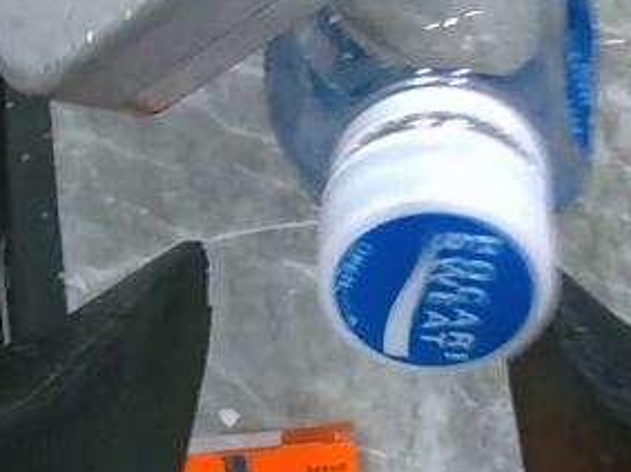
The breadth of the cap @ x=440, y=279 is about 2.8 centimetres.
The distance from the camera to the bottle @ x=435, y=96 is 11.5 centimetres.
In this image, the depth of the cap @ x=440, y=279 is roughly 10.1 centimetres.
